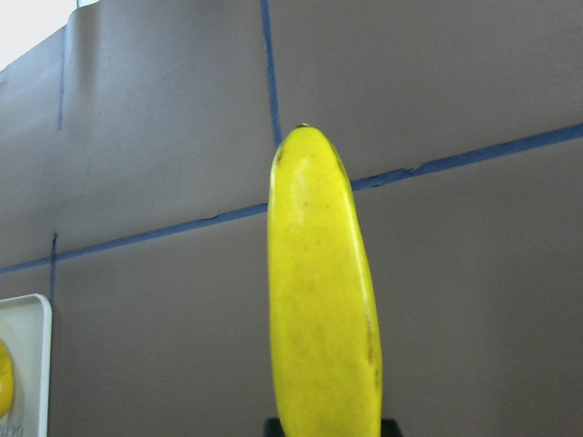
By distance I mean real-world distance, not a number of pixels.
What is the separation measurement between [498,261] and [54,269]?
0.58 metres

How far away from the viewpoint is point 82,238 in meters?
0.58

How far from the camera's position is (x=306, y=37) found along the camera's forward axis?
441 millimetres

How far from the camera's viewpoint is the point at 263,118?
0.45 metres

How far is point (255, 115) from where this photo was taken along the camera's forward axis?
460mm

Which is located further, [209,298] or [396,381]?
[209,298]

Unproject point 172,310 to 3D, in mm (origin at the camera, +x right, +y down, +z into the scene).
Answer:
(-135, 106, 475)

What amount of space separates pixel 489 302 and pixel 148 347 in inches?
14.45

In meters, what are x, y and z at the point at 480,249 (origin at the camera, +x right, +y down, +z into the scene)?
(0.144, 0.025, 0.322)

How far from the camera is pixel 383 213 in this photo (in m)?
0.37

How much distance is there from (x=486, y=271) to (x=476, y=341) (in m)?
0.05

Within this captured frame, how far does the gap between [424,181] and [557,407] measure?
0.609 feet

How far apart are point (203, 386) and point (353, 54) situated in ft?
1.21

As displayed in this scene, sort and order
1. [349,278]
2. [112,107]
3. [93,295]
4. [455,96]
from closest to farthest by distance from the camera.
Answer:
[349,278], [455,96], [93,295], [112,107]

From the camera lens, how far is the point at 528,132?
1.044ft

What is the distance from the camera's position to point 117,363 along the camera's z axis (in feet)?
1.66

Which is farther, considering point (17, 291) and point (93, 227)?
point (17, 291)

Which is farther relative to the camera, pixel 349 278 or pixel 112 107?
pixel 112 107

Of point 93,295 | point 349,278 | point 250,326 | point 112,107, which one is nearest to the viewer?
point 349,278

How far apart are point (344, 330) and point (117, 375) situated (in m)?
0.46

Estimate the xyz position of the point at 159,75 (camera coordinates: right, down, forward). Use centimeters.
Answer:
(-17.5, -18.8, 55.6)

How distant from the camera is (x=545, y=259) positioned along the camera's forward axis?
0.30m

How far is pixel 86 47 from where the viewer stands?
2.175ft
